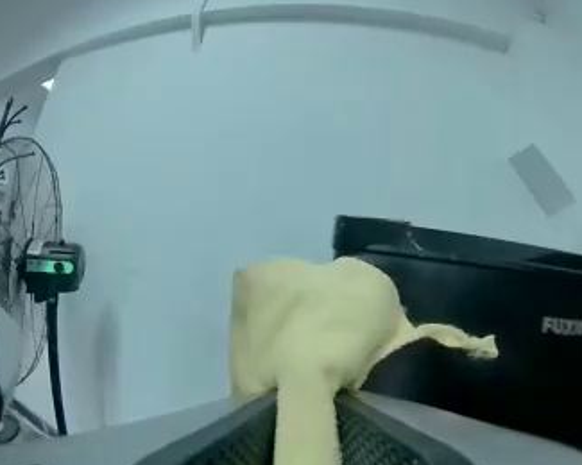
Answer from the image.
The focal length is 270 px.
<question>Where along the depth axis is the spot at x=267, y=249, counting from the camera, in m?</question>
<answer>0.871m</answer>
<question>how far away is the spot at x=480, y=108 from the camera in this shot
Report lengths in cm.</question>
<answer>80.2cm</answer>
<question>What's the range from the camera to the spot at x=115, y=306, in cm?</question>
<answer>95.6cm</answer>
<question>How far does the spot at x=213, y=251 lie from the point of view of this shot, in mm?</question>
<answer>906mm</answer>
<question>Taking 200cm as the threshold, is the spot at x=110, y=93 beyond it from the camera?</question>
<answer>no</answer>
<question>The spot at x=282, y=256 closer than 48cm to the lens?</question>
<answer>no</answer>
